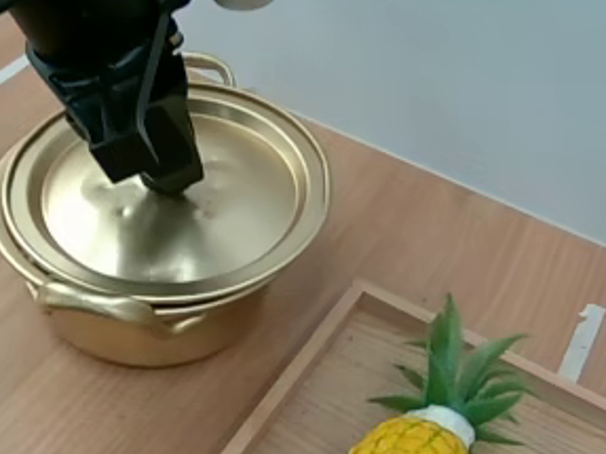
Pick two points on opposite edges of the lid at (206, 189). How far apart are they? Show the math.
Actual size ≈ 16.8 cm
Edge pixels: (17, 240), (325, 157)
Size in the image = √((325 − 17)² + (240 − 157)²) = 319 px
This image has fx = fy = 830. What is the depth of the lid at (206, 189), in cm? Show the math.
Distance = focal length × actual size ÷ size in the image = 830 × 16.8 ÷ 319 = 43.7 cm
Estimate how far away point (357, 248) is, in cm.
52.3
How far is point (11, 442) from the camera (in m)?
0.405
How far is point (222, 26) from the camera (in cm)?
59.3
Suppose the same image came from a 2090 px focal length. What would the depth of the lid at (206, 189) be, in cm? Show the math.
Distance = focal length × actual size ÷ size in the image = 2090 × 16.8 ÷ 319 = 110.1 cm
